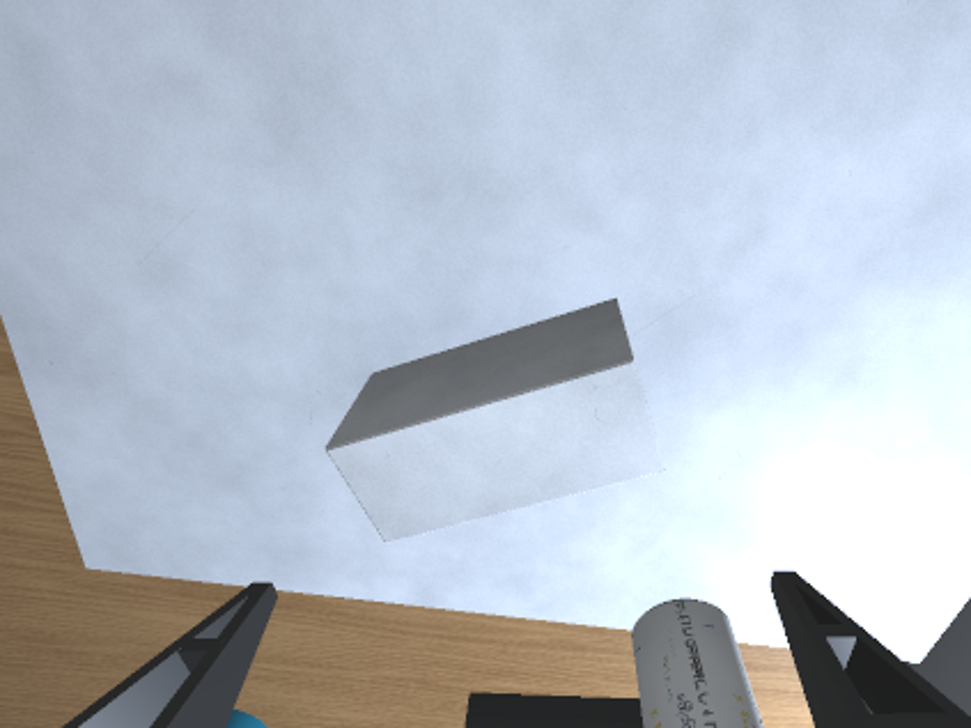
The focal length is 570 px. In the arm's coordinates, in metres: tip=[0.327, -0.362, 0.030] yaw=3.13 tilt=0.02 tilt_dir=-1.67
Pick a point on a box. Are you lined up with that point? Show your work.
Box: pixel (499, 426)
Going straight down, the gripper lands at: (533, 416)
Gap right in the picture ≈ -0.011 m
Gap up in the picture ≈ -0.003 m
Picture right, in the arm's axes = (cos(yaw), sin(yaw)) = (cos(3.13), sin(3.13)) = (-1.000, 0.012)
Picture up, in the arm's axes = (-sin(yaw), cos(yaw)) = (-0.012, -1.000)
Move = gap right × picture right + gap up × picture up = -0.011 × (-1.000, 0.012) + (-0.003) × (-0.012, -1.000) = (0.011, 0.003) m
Target = tip + move = (0.327, -0.362) + (0.011, 0.003) = (0.338, -0.359) m
Distance to move = √(0.011² + 0.003²) = 0.011 m
Lined up (within 0.02 m)? 0.011 < 0.02, so yes
